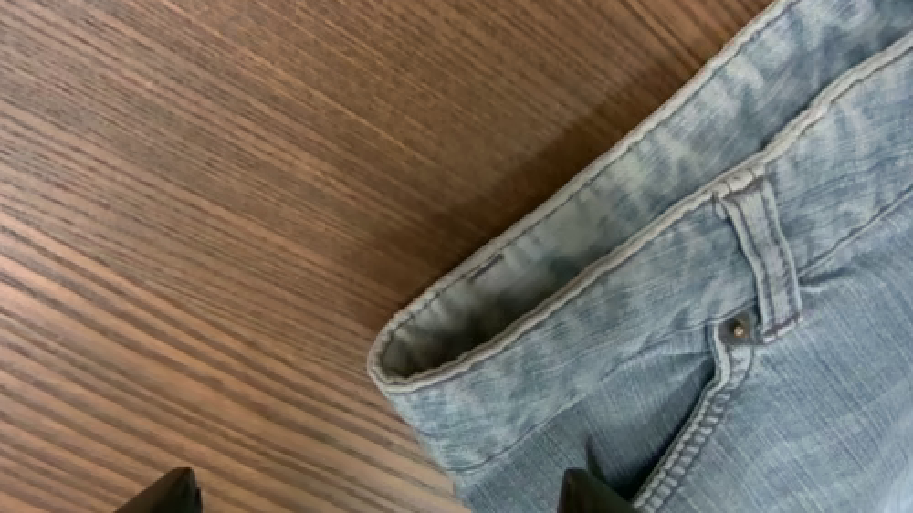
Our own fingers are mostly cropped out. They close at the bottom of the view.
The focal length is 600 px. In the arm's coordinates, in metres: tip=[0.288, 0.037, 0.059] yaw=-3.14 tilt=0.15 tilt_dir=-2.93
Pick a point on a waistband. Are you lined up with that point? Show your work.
Waistband: at (745, 156)
Spot straight below the gripper: (340, 302)
Error right in the picture ≈ 0.111 m
Error up in the picture ≈ 0.039 m
Picture right, in the arm's axes = (cos(yaw), sin(yaw)) = (cos(-3.14), sin(-3.14)) = (-1.000, -0.002)
Picture up, in the arm's axes = (-sin(yaw), cos(yaw)) = (0.002, -1.000)
Move = error right · picture right + error up · picture up = 0.111 · (-1.000, -0.002) + 0.039 · (0.002, -1.000) = (-0.111, -0.039) m
Goal = tip + move = (0.288, 0.037) + (-0.111, -0.039) = (0.177, -0.002) m
Distance to move = √((-0.111)² + (-0.039)²) = 0.118 m
Lined up (within 0.02 m)? 0.118 ≥ 0.02, so no
